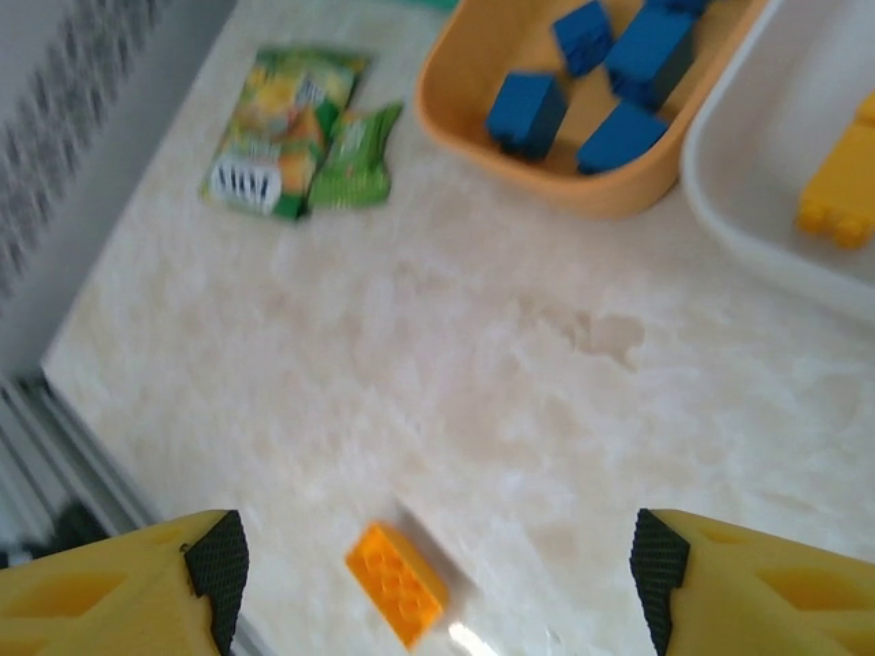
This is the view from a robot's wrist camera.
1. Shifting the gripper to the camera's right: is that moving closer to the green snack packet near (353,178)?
no
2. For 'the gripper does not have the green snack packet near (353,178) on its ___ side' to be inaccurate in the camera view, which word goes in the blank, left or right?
left
